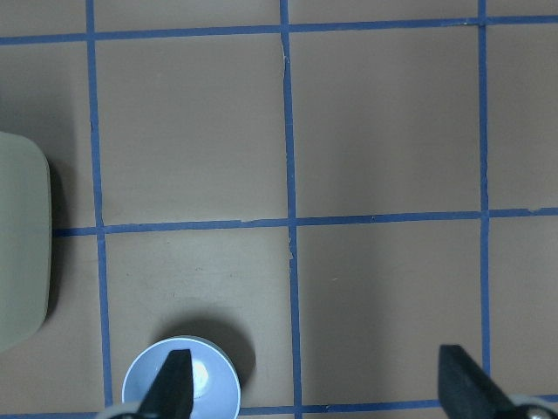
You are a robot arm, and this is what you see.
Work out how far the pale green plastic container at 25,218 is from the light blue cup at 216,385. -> 29.7 centimeters
